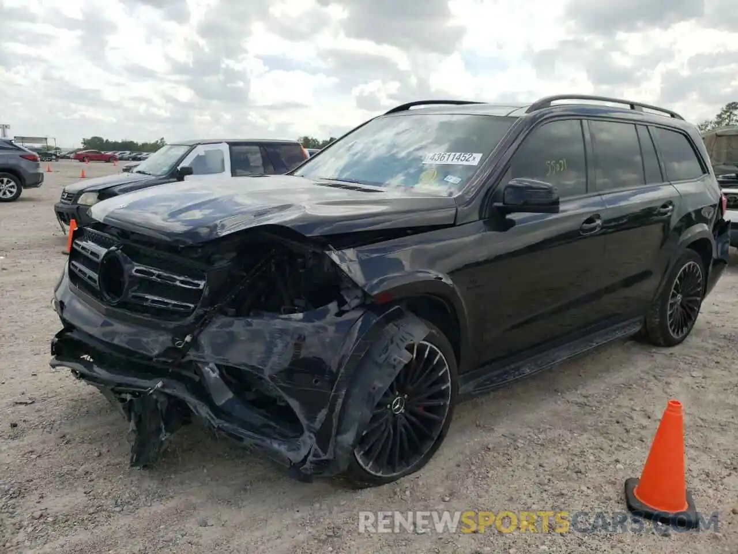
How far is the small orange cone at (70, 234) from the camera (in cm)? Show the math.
Endpoints: (73, 218), (67, 254)
Actual size ≈ 21.9 cm
Size in pixels = √((73 − 67)² + (254 − 218)²) = 36 px
Focal length ≈ 640 px
Distance from the camera = focal length × actual size ÷ size in pixels = 640 × 21.9 ÷ 36 = 389.3 cm
